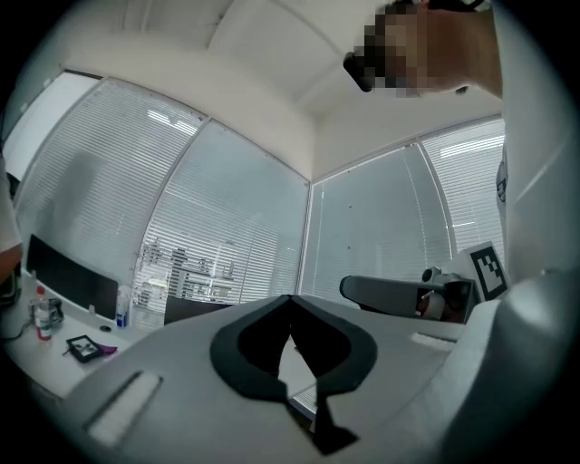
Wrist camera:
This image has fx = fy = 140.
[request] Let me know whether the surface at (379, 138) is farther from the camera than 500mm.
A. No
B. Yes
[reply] B
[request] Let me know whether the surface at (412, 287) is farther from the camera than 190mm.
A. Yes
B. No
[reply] B
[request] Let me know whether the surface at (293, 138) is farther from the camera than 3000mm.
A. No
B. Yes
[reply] A
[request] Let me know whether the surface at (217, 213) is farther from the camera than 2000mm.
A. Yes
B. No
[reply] B
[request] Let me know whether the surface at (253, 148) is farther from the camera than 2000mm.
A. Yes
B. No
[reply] B
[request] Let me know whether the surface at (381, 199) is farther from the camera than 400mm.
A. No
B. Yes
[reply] B
